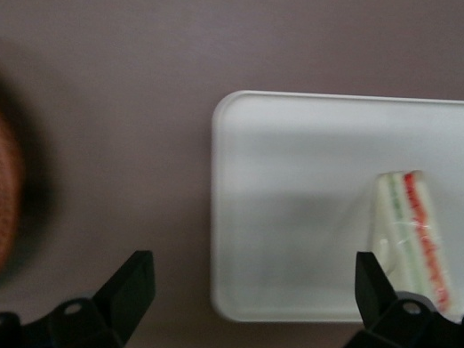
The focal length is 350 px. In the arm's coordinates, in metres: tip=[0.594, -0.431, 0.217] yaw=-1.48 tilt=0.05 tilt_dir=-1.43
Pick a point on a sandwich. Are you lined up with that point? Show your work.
Sandwich: pixel (412, 233)
Spot straight below the gripper: (262, 161)
Error right in the image ≈ 0.143 m
Error up in the image ≈ -0.060 m
Image right, in the arm's axes = (cos(yaw), sin(yaw)) = (cos(-1.48), sin(-1.48)) = (0.091, -0.996)
Image up, in the arm's axes = (-sin(yaw), cos(yaw)) = (0.996, 0.091)
Move = error right × image right + error up × image up = 0.143 × (0.091, -0.996) + (-0.060) × (0.996, 0.091) = (-0.047, -0.148) m
Goal = tip + move = (0.594, -0.431) + (-0.047, -0.148) = (0.547, -0.579) m
Distance to move = √((-0.047)² + (-0.148)²) = 0.155 m
Lined up (within 0.02 m)? 0.155 ≥ 0.02, so no
